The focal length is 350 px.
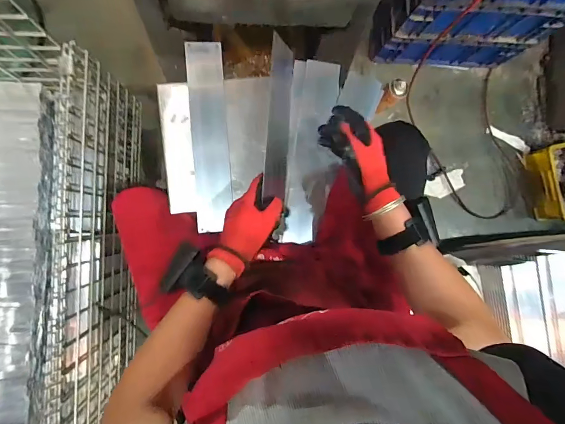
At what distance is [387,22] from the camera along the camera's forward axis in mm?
1064

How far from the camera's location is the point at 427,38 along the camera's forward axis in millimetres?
1041

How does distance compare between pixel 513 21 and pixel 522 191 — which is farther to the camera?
pixel 522 191

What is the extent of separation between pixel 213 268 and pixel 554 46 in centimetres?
146.3

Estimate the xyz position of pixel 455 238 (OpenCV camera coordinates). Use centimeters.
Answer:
(64.6, 9.9, 129.7)

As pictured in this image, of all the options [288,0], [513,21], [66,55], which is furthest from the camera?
[513,21]

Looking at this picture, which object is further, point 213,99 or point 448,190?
point 448,190

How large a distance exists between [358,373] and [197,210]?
1.352ft

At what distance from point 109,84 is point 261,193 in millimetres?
543

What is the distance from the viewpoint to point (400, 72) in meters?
1.181

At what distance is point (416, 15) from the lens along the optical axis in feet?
3.108

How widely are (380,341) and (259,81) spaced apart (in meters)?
0.448

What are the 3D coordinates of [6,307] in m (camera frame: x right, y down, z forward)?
(-0.824, 0.283, 1.041)

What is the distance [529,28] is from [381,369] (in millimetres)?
1192

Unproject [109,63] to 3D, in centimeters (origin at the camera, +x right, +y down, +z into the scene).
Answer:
(-53.7, -46.0, 107.9)

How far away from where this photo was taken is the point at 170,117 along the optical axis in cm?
58.8

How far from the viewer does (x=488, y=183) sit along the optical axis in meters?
1.259

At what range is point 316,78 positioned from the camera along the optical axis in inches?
24.50

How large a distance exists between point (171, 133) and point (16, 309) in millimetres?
893

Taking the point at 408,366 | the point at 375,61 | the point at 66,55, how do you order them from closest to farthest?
the point at 408,366 < the point at 66,55 < the point at 375,61

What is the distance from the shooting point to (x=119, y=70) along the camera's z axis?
1094 mm

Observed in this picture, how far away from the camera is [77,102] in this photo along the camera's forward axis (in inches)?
26.29

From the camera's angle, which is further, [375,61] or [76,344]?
[375,61]
